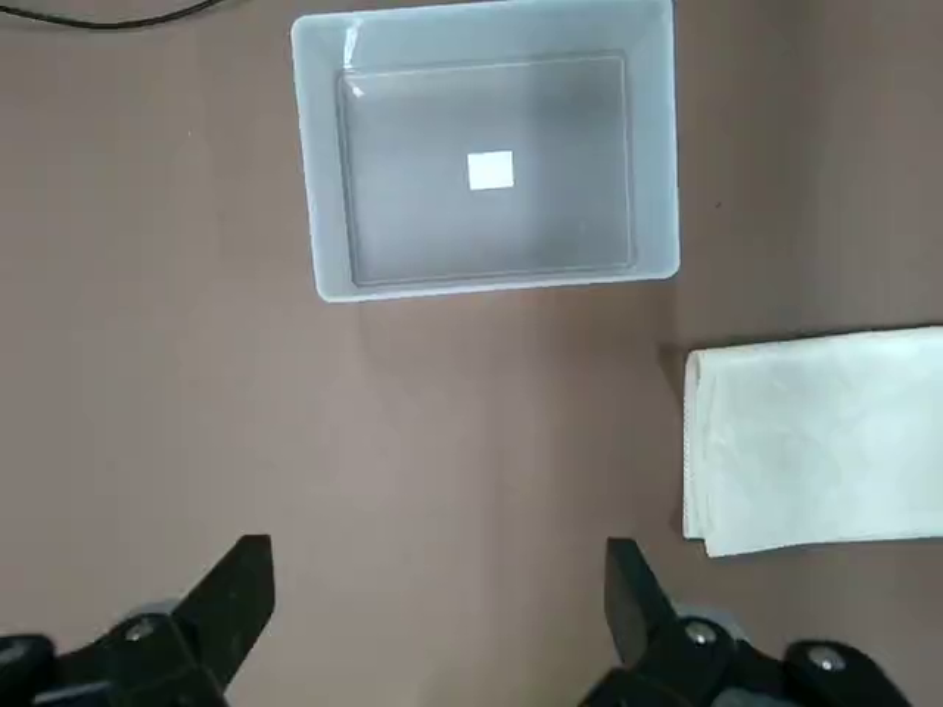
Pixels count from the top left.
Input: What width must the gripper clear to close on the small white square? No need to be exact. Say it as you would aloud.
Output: Forty-six millimetres.
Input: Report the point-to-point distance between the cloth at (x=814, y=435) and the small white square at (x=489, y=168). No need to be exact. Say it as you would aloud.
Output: Four hundred forty-seven millimetres.
